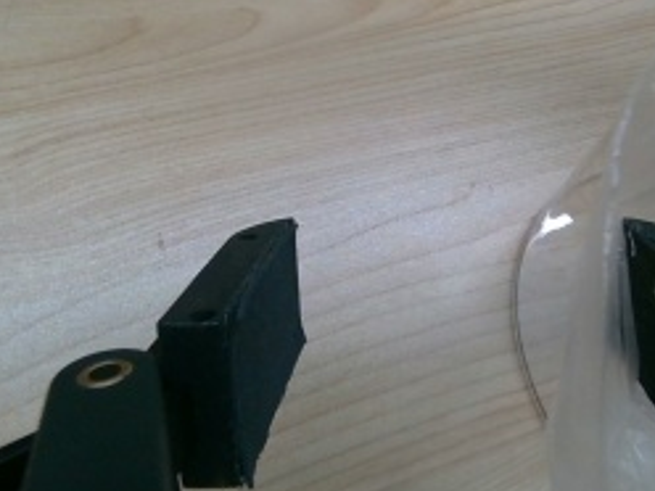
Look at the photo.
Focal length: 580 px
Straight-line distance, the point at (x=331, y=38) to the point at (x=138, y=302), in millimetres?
Around 122 mm
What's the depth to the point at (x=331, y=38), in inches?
Around 8.8 in
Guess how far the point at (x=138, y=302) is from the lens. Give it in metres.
Around 0.172 m
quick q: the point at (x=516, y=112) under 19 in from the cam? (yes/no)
Yes
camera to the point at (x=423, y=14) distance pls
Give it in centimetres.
Around 23.6 cm
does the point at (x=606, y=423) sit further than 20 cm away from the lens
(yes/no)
No
